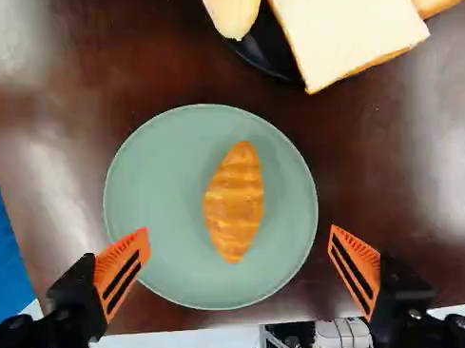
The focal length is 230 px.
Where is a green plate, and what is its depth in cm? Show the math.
Pixel: (162, 267)
Edge pixels: (148, 120), (275, 292)
Size in pixels = sqrt((275 - 148)^2 + (292 - 120)^2) = 214 px
Physical size: about 25.9 cm
Depth = focal length * physical size / size in pixels = 230 * 25.9 / 214 = 27.8 cm
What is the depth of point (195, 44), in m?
0.248
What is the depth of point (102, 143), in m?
0.277
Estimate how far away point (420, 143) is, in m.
0.257
